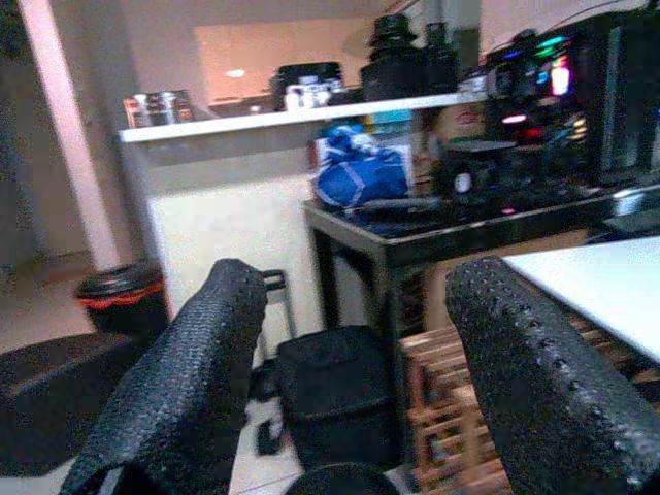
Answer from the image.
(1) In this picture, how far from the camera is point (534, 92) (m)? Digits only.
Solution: 1.16
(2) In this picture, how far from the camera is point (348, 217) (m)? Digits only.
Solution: 1.07
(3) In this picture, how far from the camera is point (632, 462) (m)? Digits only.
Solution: 0.07
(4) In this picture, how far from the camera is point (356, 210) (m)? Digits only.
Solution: 1.12
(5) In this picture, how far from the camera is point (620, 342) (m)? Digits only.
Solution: 0.38
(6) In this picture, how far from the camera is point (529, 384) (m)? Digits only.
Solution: 0.07
